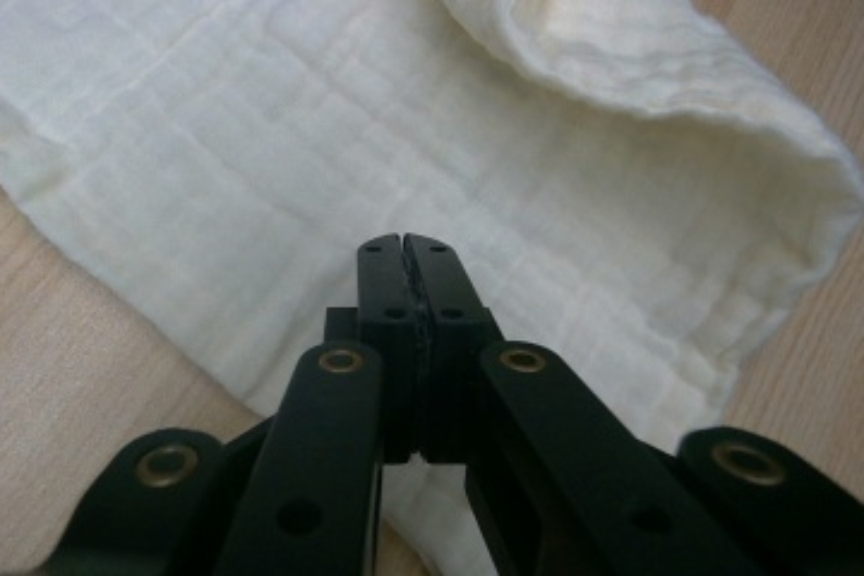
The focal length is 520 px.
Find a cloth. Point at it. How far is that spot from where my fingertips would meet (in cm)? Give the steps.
Where the fingertips would meet: pixel (411, 297), depth ≈ 11.2 cm
Cloth: pixel (210, 138), depth ≈ 12.0 cm
Forward = object depth − fingertip depth = 12.0 − 11.2 = 0.8 cm
Right of the fingertips ≈ -4.6 cm
Down from the fingertips ≈ -3.7 cm
Distance = √(forward² + right² + down²) = √(0.8² + (-4.6)² + (-3.7)²) = 6.0 cm
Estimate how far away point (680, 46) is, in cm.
11.5
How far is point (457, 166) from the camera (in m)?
0.118
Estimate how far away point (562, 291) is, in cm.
11.3
